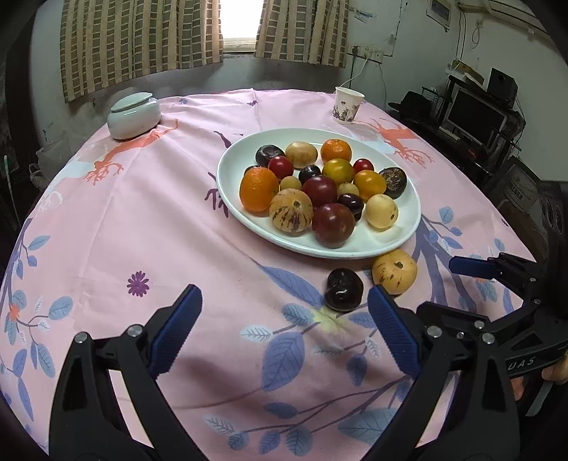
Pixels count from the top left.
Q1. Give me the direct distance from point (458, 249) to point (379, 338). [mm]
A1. Measured point to point, point (458, 249) and point (379, 338) are 187 millimeters apart.

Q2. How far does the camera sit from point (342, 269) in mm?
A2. The z-distance from the camera to point (342, 269) is 176 millimeters.

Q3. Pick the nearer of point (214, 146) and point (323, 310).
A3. Of point (214, 146) and point (323, 310), the camera is closer to point (323, 310).

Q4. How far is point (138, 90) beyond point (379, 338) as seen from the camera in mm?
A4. The offset in depth of point (138, 90) relative to point (379, 338) is 637 millimeters.

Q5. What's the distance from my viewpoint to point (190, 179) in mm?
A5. Measured from the camera, point (190, 179) is 266 millimeters away.

